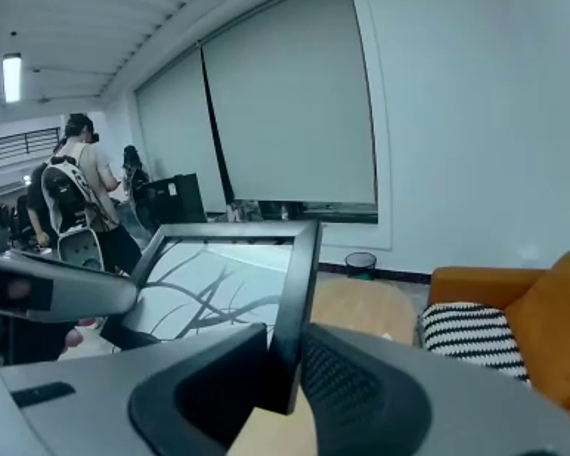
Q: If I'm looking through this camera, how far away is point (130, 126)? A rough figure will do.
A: Maybe 120 in.
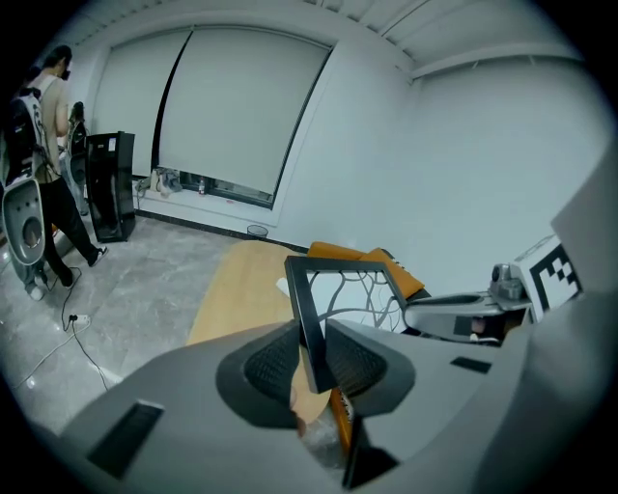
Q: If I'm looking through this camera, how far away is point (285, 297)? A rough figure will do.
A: Maybe 26 in.
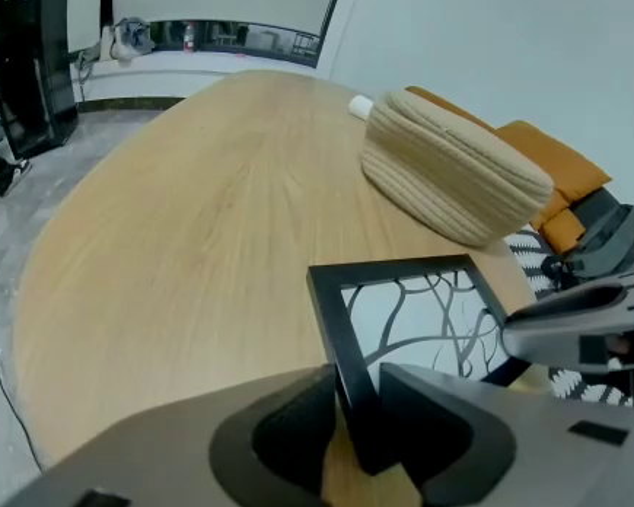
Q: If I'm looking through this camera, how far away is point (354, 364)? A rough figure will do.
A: Maybe 4 in.
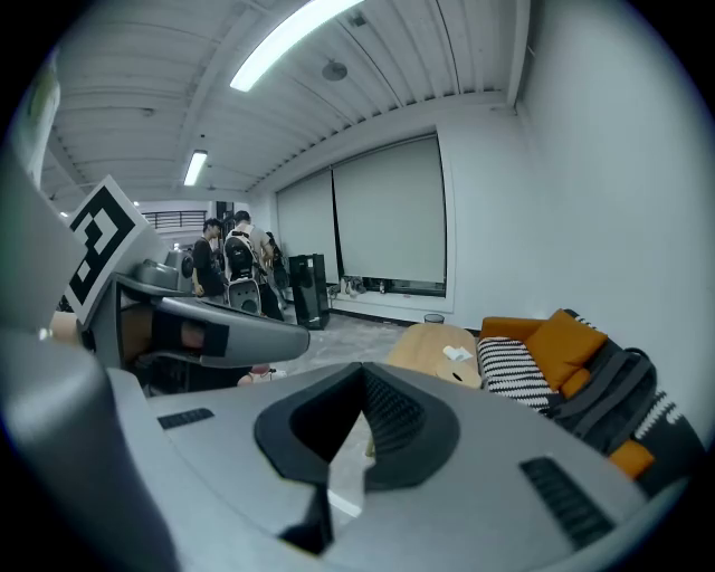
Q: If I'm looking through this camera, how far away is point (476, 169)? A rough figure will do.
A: Maybe 55 in.
